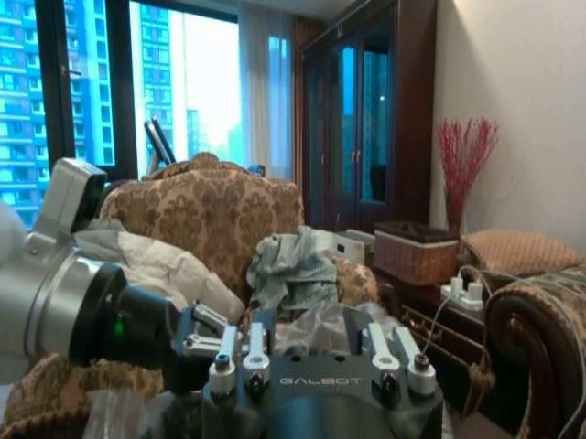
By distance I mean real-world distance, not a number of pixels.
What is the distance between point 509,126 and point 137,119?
10.734 feet

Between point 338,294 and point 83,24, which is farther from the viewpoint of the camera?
point 83,24

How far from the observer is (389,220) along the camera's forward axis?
2358 millimetres

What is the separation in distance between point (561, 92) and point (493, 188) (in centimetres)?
52.9

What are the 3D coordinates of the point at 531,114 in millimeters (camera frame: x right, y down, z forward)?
(1424, -494, 1785)

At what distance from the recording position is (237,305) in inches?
49.52

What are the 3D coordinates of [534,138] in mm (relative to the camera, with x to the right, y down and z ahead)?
(1438, -385, 1780)

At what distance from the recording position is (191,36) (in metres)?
3.24

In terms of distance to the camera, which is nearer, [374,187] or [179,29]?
[374,187]

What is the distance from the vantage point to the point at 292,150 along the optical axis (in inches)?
144.03

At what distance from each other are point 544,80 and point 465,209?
0.74m

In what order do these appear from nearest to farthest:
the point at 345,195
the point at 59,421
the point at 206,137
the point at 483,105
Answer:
the point at 59,421 → the point at 483,105 → the point at 345,195 → the point at 206,137

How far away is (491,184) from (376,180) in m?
0.81

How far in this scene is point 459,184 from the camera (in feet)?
6.66

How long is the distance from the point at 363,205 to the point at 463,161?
32.75 inches

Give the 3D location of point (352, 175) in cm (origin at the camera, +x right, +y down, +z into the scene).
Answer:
(51.9, -33.7, 273.7)

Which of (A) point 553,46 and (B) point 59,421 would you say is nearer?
(B) point 59,421

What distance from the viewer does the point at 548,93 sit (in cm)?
170.7

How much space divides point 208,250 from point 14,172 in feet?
7.93

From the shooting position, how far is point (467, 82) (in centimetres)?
212.3

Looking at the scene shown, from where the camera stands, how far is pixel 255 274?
4.472 ft

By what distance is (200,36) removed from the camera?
3.28 meters

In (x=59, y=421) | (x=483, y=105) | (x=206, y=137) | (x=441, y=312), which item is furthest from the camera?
(x=206, y=137)
